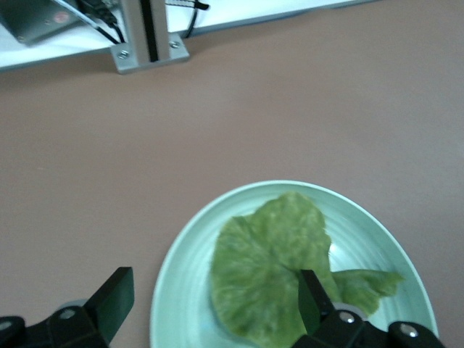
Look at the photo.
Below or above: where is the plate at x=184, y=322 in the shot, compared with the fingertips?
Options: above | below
below
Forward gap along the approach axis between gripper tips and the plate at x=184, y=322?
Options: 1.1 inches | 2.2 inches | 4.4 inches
1.1 inches
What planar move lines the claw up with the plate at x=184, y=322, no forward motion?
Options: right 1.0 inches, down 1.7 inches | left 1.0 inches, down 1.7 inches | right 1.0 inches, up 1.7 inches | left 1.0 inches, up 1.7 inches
left 1.0 inches, down 1.7 inches
